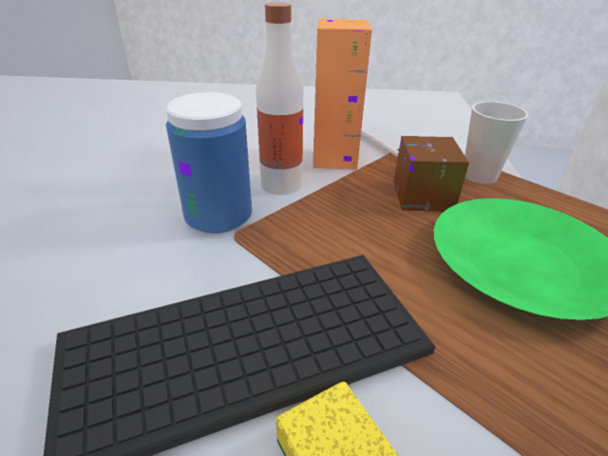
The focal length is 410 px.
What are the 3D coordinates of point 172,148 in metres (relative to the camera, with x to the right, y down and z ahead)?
(-0.141, -0.085, 0.437)

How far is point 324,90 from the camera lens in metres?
0.556

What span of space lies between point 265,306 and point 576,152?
98.4 centimetres

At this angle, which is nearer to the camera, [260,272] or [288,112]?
[260,272]

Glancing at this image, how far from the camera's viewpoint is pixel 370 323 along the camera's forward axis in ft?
1.185

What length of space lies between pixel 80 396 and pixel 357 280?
0.837 ft

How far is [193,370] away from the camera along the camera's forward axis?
32.4 centimetres

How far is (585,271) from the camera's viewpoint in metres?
0.437

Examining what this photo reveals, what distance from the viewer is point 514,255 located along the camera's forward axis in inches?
18.14

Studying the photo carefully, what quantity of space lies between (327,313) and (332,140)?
310 mm

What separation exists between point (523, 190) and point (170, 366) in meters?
0.523

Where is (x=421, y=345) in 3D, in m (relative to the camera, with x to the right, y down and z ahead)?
(0.100, 0.100, 0.347)

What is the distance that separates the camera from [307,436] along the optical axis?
0.267m

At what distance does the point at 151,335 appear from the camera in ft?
1.137

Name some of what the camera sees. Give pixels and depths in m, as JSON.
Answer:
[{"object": "box", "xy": [429, 173], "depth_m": 0.503}, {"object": "jar", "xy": [210, 160], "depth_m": 0.428}, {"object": "keyboard", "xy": [223, 359], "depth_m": 0.329}]

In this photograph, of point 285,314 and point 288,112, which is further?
point 288,112

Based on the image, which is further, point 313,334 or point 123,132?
point 123,132

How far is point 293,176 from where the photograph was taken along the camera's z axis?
1.819 feet
